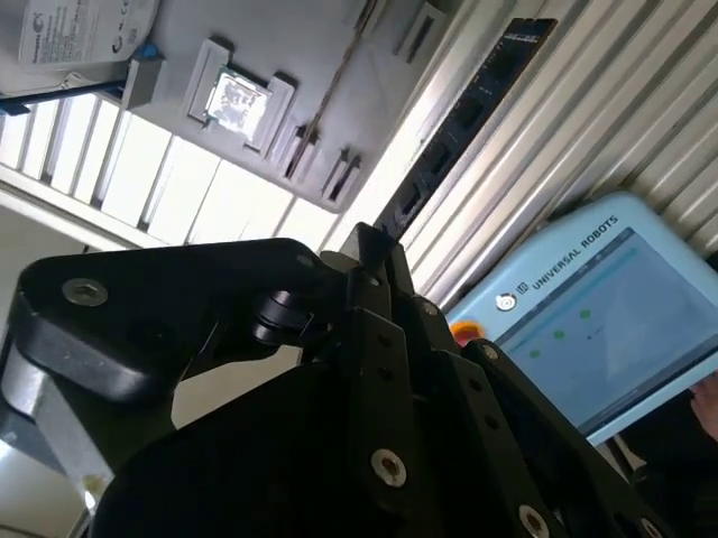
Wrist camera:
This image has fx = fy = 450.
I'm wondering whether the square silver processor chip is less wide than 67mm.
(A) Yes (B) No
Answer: (A)
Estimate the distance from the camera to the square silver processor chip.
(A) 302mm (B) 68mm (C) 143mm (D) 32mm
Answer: (A)
